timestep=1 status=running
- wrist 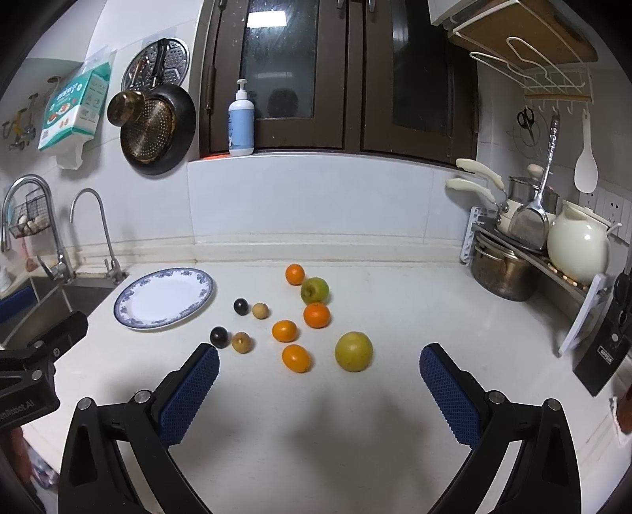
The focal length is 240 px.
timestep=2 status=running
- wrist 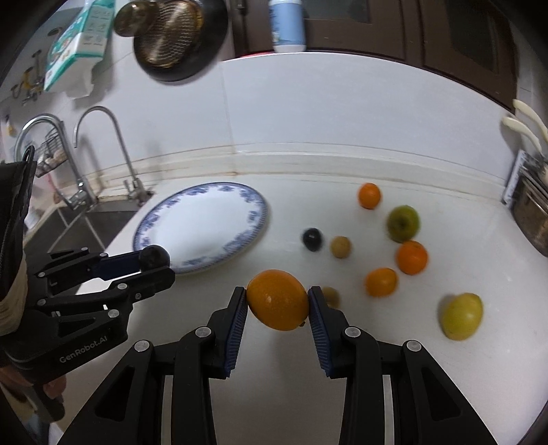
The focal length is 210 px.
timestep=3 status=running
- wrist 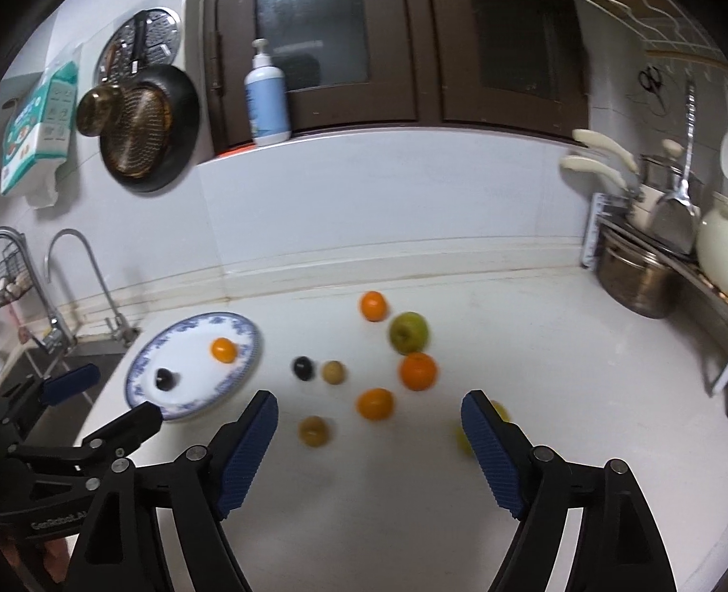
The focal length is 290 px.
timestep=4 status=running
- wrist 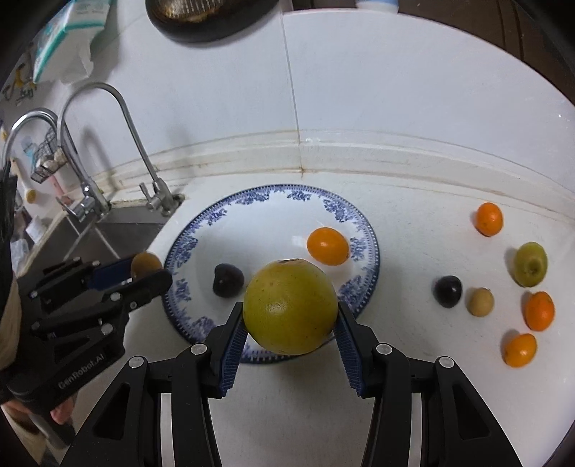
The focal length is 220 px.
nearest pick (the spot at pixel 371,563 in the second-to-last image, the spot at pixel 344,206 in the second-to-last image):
spot at pixel 371,563 in the second-to-last image
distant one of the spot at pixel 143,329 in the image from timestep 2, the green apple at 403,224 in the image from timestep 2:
green apple at 403,224 in the image from timestep 2
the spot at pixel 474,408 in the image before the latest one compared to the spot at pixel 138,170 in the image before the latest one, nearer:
spot at pixel 474,408 in the image before the latest one
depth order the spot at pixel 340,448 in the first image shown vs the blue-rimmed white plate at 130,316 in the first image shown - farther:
blue-rimmed white plate at 130,316 in the first image shown
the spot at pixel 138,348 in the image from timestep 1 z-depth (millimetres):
285
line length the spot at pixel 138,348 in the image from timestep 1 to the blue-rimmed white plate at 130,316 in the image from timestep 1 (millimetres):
88
